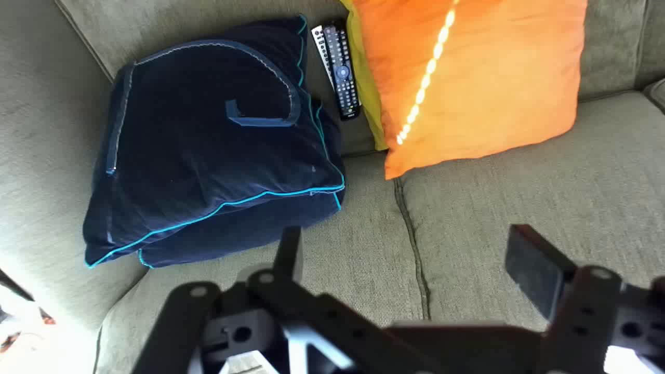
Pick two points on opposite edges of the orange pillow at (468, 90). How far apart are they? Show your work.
Real size ≈ 41.5 cm
Edge pixels: (358, 90), (579, 90)
Size in the image = 579 - 358 = 221 px
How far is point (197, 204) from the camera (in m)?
0.572
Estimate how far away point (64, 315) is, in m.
0.729
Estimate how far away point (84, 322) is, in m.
0.759
